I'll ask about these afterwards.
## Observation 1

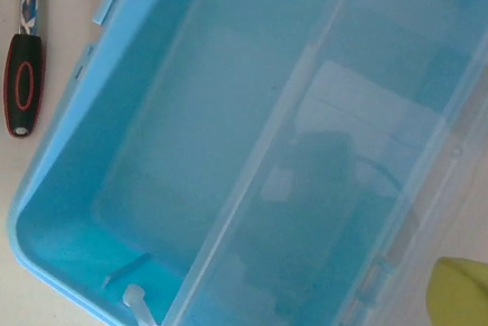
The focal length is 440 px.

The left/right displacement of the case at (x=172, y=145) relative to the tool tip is 2.2 centimeters to the left.
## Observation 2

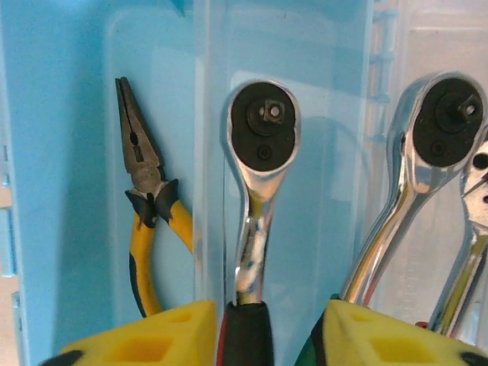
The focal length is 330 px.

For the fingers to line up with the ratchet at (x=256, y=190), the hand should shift 0.5 centimeters to the left.
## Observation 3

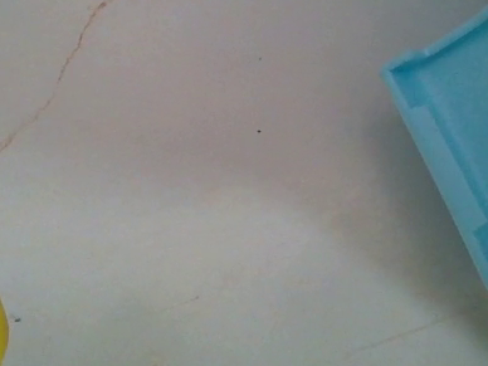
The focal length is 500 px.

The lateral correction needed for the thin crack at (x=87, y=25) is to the left.
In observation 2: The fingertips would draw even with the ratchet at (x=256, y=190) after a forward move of 3.4 centimeters.
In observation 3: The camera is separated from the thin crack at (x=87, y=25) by 14.8 centimeters.
